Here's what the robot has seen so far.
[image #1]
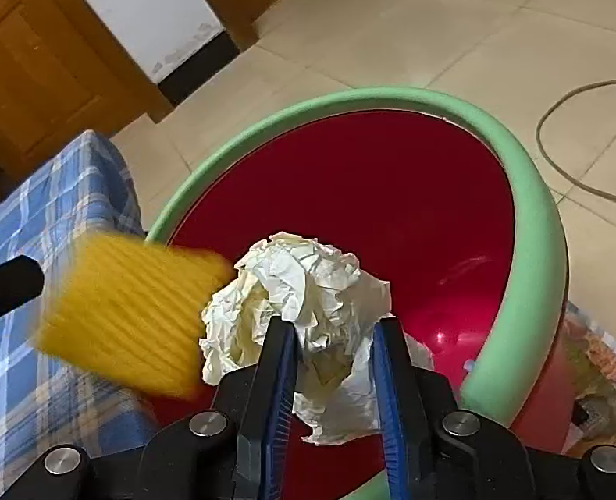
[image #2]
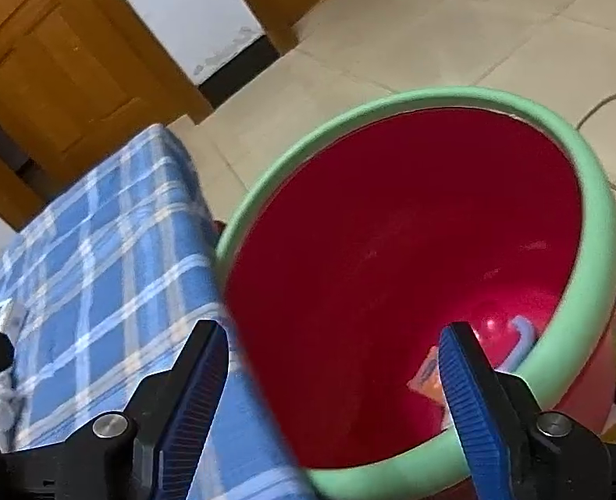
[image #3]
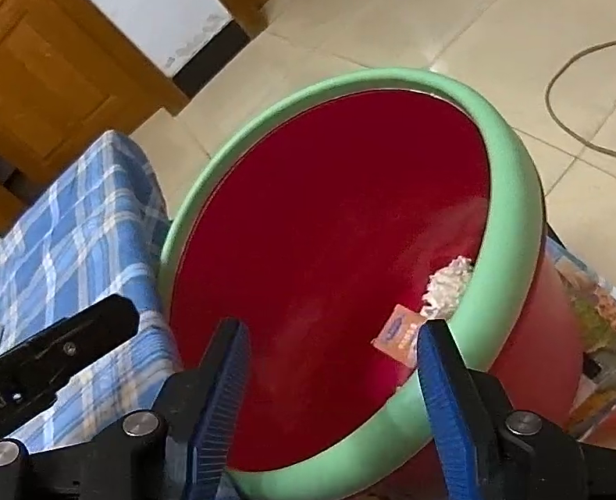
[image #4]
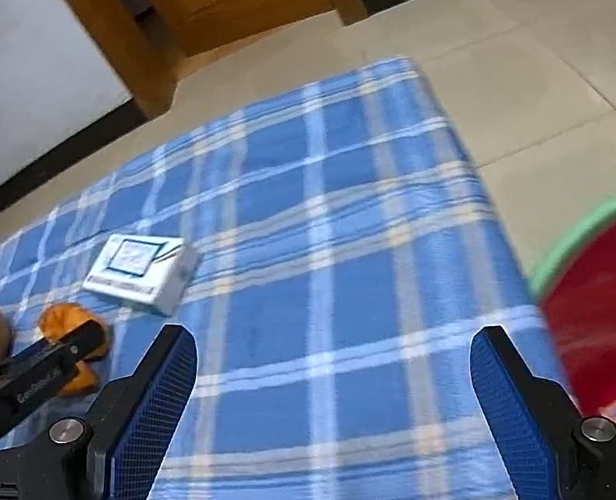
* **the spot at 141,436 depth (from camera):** 0.3 ft.
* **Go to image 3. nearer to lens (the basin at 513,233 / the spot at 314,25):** The basin at 513,233.
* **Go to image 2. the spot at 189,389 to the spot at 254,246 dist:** 0.8 ft.
